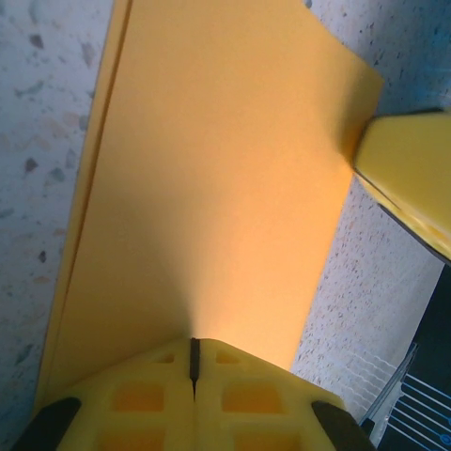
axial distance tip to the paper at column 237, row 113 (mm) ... 11
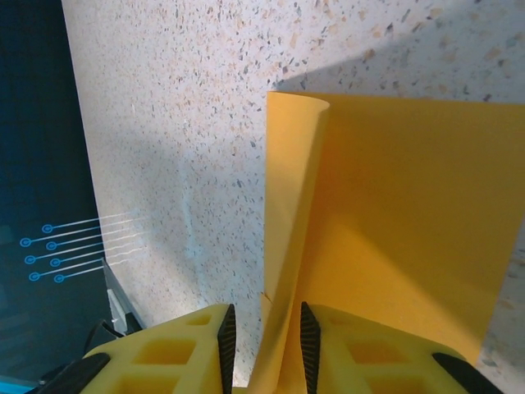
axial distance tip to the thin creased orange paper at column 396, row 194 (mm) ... 22
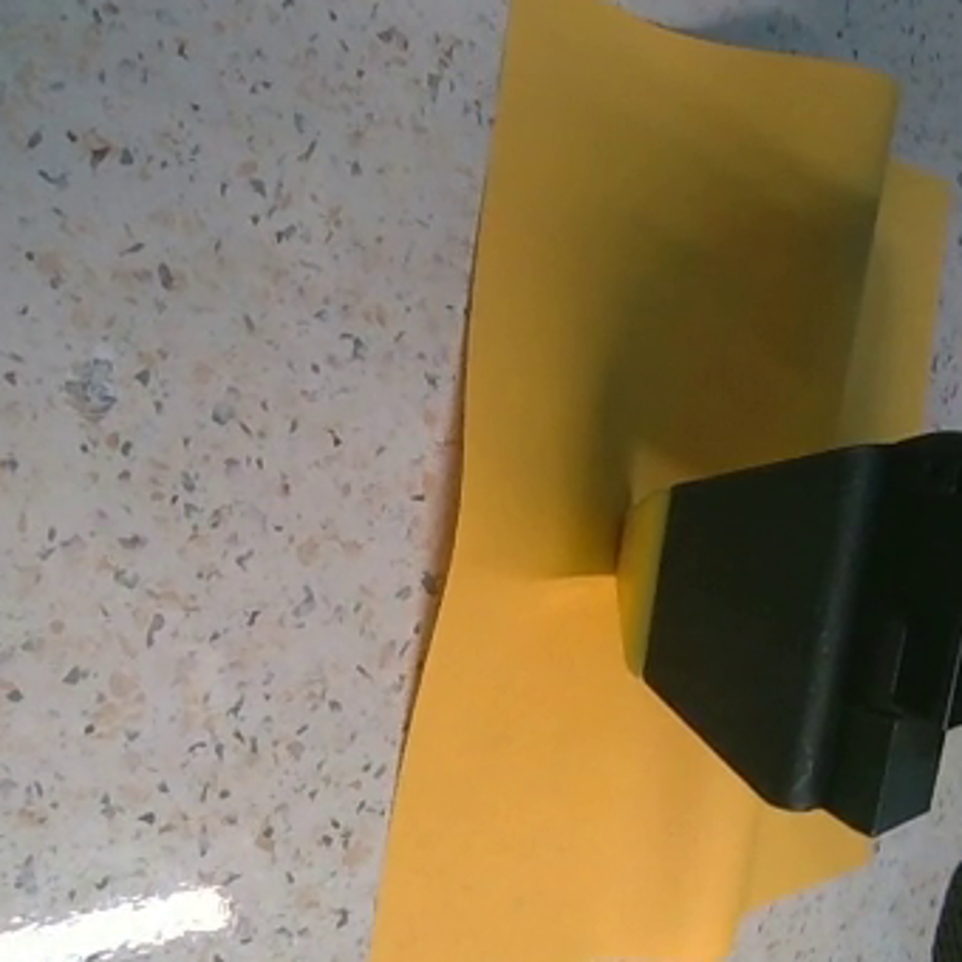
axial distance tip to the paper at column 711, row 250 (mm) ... 174
